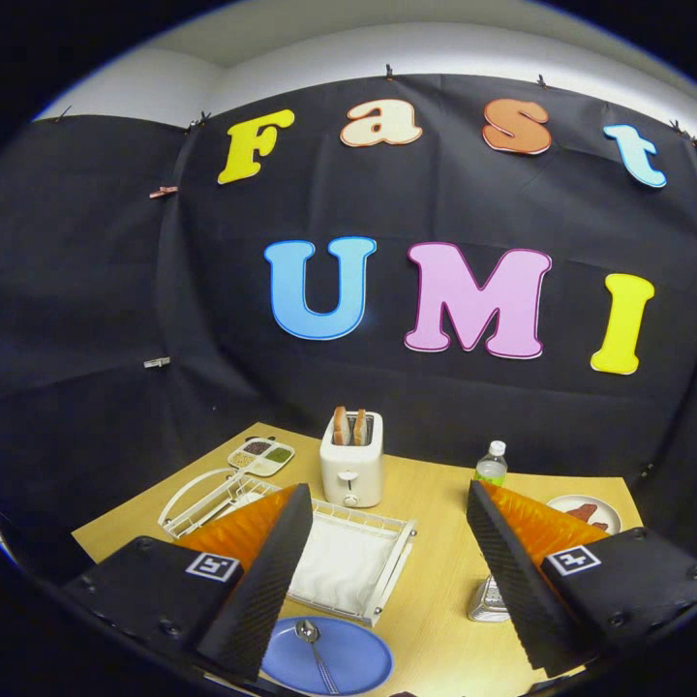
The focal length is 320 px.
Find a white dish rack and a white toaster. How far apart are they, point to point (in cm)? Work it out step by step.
White dish rack: pixel (359, 543), depth ≈ 49.8 cm
White toaster: pixel (350, 463), depth ≈ 55.7 cm
Difference in the image plane ≈ 17.4 cm
Depth difference = 55.7 - 49.8 = 5.9 cm
Total distance = √(difference in the image plane² + depth difference²) = √(17.4² + 5.9²) = 18.4 cm
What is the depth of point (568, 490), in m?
0.642
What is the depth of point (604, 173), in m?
0.550
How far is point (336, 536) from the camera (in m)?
0.508
